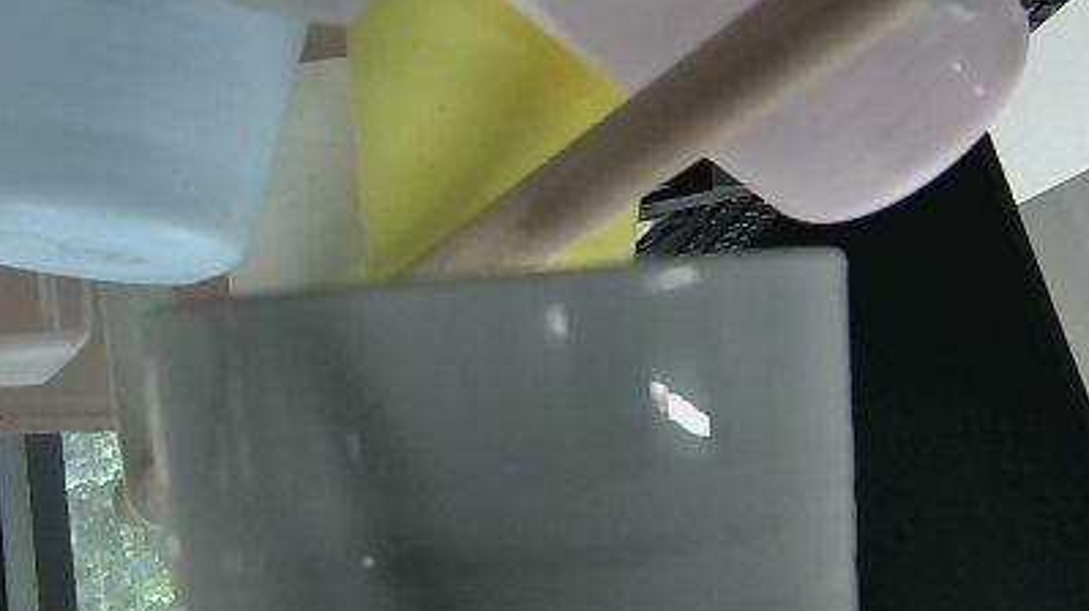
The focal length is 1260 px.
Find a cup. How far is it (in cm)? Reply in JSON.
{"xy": [511, 530], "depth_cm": 9.5}
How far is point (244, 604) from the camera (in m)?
0.103
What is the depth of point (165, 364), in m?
0.112
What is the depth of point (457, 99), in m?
0.255
